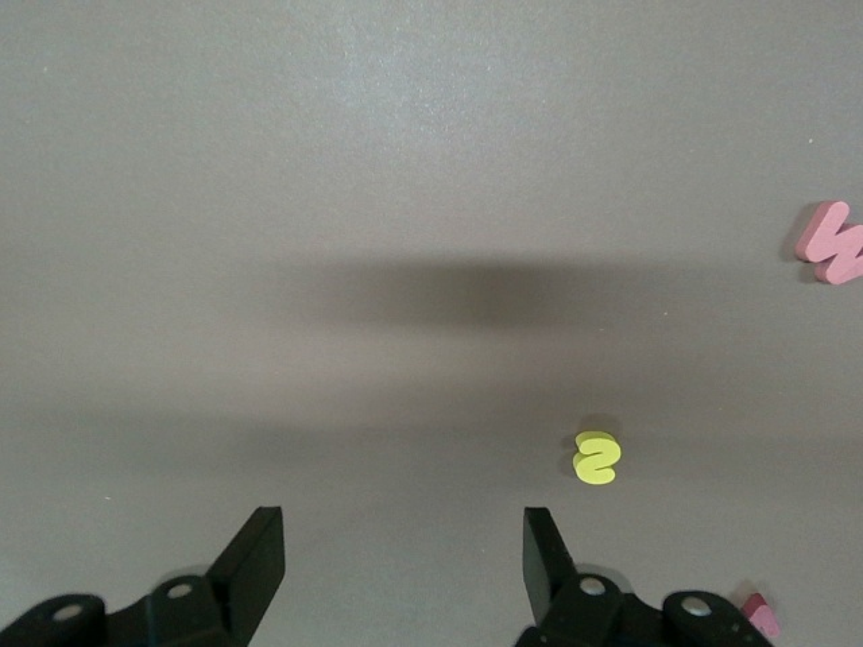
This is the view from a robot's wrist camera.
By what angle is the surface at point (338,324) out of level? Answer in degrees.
0 degrees

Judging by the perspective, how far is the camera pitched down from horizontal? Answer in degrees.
74 degrees

